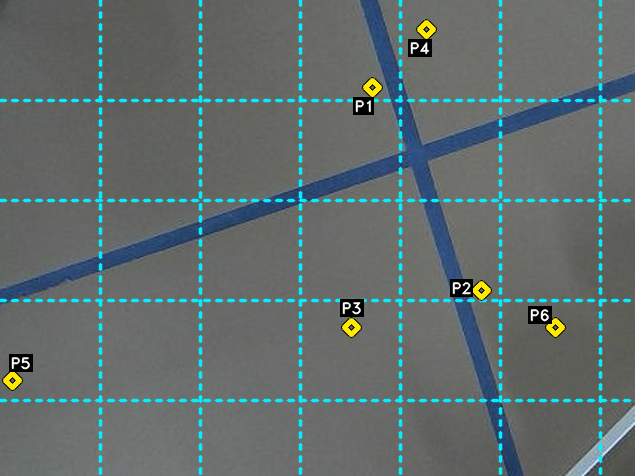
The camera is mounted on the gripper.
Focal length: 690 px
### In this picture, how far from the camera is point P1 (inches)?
16.4 in.

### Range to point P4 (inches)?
16.2 in.

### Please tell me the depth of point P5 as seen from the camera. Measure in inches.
18.1 in.

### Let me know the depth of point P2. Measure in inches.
17.0 in.

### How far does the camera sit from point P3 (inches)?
17.3 in.

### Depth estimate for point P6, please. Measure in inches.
17.0 in.

